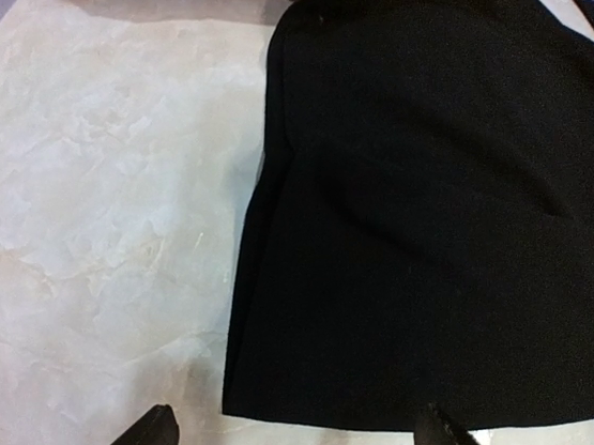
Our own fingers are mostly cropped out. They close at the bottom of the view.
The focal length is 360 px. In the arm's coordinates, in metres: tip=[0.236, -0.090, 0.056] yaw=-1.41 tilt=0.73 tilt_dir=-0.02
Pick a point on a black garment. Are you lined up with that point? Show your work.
Black garment: at (441, 245)
Where the gripper would land, going straight down: (275, 400)
Gap right in the picture ≈ 0.080 m
Gap up in the picture ≈ 0.071 m
Picture right, in the arm's axes = (cos(yaw), sin(yaw)) = (cos(-1.41), sin(-1.41)) = (0.160, -0.987)
Picture up, in the arm's axes = (-sin(yaw), cos(yaw)) = (0.987, 0.160)
Move = gap right × picture right + gap up × picture up = 0.080 × (0.160, -0.987) + 0.071 × (0.987, 0.160) = (0.083, -0.068) m
Target = tip + move = (0.236, -0.090) + (0.083, -0.068) = (0.319, -0.158) m
Length of the move = √(0.083² + (-0.068)²) = 0.107 m
Lined up (within 0.02 m)? 0.107 ≥ 0.02, so no
